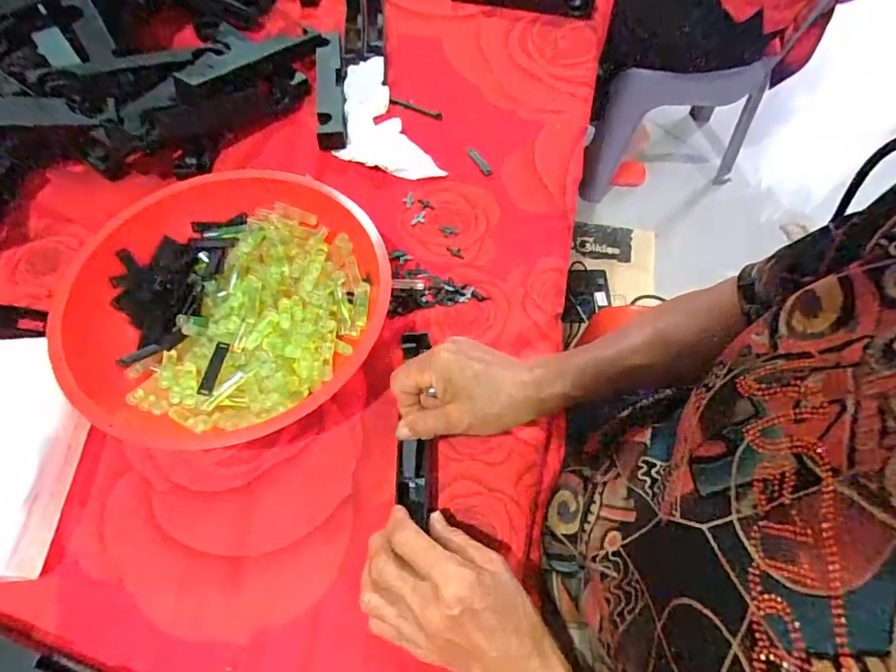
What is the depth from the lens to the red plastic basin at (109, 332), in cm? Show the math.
Opposite edges: (48, 313), (387, 313)
Real size parallel to the image plane ≈ 28.3 cm
Size in pixels = 387 - 48 = 339 px
Focal length ≈ 500 px
Depth = focal length × real size / size in pixels = 500 × 28.3 / 339 = 41.7 cm
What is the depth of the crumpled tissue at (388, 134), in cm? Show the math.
Opposite edges: (352, 65), (416, 180)
Real size parallel to the image plane ≈ 14.5 cm
Size in pixels = √((416 - 352)² + (180 - 65)²) = 132 px
Depth = focal length × real size / size in pixels = 500 × 14.5 / 132 = 54.9 cm
